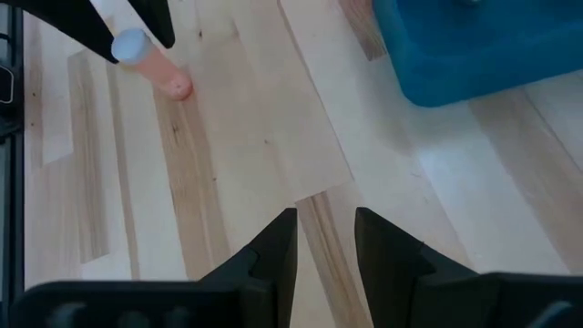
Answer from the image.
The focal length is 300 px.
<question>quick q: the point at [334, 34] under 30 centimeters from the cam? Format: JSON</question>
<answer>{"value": true}</answer>
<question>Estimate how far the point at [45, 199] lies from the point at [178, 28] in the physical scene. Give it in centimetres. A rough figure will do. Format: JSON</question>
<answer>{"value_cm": 19}</answer>
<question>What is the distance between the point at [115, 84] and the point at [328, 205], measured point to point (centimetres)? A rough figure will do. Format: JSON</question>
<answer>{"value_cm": 23}</answer>
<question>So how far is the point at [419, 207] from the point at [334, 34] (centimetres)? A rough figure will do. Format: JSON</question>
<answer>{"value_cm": 15}</answer>
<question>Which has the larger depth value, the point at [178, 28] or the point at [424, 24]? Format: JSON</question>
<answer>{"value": "point at [178, 28]"}</answer>
